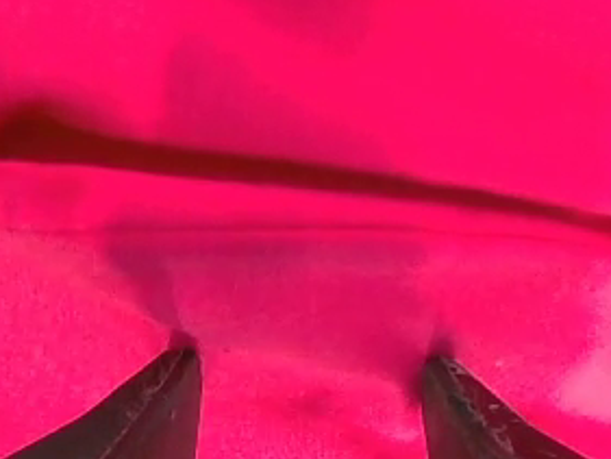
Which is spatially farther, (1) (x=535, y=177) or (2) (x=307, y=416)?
(2) (x=307, y=416)

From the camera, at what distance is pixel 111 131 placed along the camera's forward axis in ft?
0.436

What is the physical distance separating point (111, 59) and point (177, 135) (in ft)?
0.048

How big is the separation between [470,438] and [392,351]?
39 mm

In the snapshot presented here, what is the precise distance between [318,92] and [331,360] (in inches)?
1.82

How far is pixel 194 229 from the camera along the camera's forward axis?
0.448 feet

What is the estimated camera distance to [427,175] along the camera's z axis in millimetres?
131

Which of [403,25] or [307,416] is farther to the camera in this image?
[307,416]

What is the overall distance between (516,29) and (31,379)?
10.2cm

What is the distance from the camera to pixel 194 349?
14.7 centimetres

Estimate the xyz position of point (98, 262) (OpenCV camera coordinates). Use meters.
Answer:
(-0.034, 0.005, 0.141)

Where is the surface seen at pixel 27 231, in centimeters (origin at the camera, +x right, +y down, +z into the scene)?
(-4.6, 0.0, 13.9)

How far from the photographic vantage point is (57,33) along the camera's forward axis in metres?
0.128

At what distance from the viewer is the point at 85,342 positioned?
0.150 metres

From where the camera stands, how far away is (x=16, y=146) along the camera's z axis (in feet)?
0.445

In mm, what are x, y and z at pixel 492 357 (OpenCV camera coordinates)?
(32, 22, 142)

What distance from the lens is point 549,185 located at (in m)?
0.130

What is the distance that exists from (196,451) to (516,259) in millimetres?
65

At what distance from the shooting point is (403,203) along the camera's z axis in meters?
0.133

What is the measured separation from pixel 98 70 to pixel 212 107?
0.059 ft
